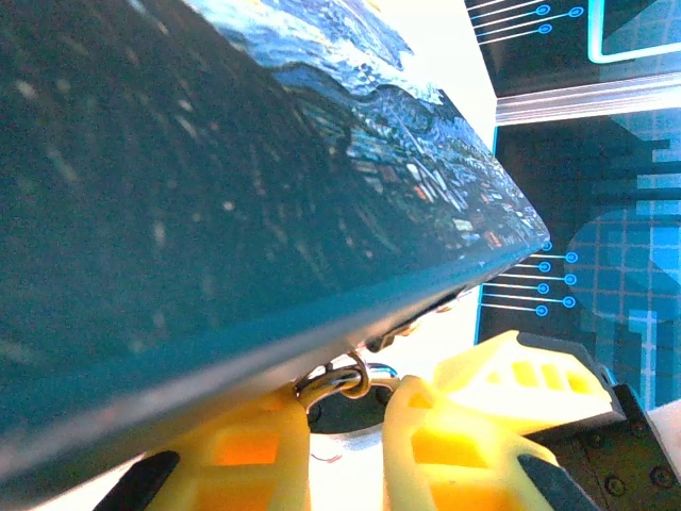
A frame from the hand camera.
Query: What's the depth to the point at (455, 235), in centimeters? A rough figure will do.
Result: The point at (455, 235) sits about 9cm away.
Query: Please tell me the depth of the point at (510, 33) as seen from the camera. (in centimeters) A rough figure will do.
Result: 61cm.
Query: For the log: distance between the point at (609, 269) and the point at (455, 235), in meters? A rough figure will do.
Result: Somewhere around 0.68m.
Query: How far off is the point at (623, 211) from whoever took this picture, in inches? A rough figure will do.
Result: It's about 26in away.
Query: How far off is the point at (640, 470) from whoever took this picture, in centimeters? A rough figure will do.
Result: The camera is 14cm from the point at (640, 470).
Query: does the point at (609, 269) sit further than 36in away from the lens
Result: no
